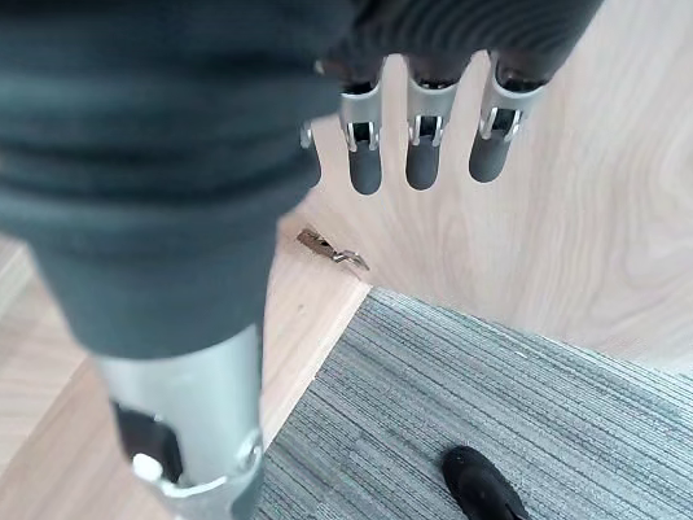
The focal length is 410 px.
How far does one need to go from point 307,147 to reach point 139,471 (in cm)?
5.9

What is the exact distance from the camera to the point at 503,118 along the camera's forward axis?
138mm

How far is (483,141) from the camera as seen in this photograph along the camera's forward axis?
0.508 ft

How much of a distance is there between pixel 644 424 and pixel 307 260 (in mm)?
548

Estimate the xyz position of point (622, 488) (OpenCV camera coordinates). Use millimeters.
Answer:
(364, 301, 526)

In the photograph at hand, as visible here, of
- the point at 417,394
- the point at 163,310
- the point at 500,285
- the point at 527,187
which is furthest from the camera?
the point at 417,394

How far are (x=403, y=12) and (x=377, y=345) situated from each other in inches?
25.33

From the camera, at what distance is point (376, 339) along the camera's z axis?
685 millimetres

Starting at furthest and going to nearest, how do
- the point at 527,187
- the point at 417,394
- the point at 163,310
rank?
the point at 417,394 → the point at 527,187 → the point at 163,310

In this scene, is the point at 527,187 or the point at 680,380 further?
the point at 680,380

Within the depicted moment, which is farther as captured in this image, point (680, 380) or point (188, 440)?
point (680, 380)

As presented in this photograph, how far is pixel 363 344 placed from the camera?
686 millimetres

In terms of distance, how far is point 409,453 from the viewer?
23.47 inches

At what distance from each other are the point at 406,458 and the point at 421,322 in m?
0.21

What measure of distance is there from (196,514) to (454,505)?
596 millimetres

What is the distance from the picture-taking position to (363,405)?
0.64 metres

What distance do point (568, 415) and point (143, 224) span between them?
668 mm

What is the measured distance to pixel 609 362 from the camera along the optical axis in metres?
0.59

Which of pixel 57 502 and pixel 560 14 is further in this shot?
pixel 57 502

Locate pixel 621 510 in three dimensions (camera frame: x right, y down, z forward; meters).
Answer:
(0.357, 0.325, 0.515)

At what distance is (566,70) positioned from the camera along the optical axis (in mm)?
161

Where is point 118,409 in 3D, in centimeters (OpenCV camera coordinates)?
(-3.5, 2.3, 6.1)

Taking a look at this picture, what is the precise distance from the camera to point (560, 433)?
56.8 cm
